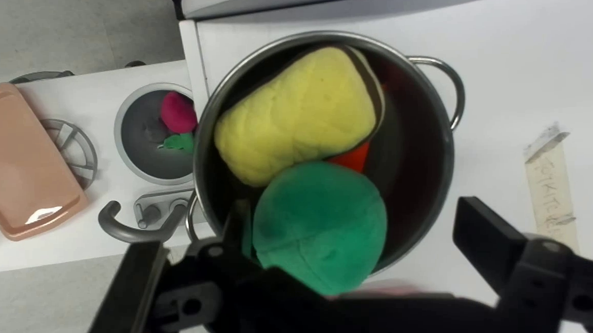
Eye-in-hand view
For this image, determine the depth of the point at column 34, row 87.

0.564 metres

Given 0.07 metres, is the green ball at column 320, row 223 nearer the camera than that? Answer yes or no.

no

